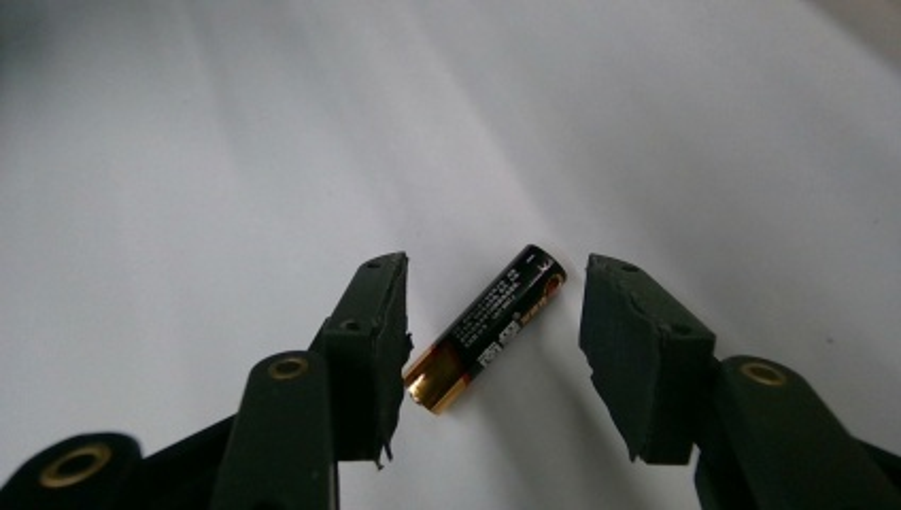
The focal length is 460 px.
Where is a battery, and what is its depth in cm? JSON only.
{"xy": [487, 326], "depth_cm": 11.4}
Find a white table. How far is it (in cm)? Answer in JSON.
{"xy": [213, 160], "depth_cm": 16.9}
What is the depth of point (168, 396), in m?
0.14
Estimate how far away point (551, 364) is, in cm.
12.2
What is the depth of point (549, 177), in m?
0.14
